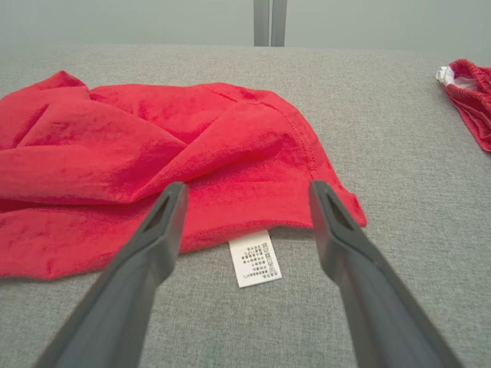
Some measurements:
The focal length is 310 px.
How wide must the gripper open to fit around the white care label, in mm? 26 millimeters
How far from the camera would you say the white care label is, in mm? 185 millimeters
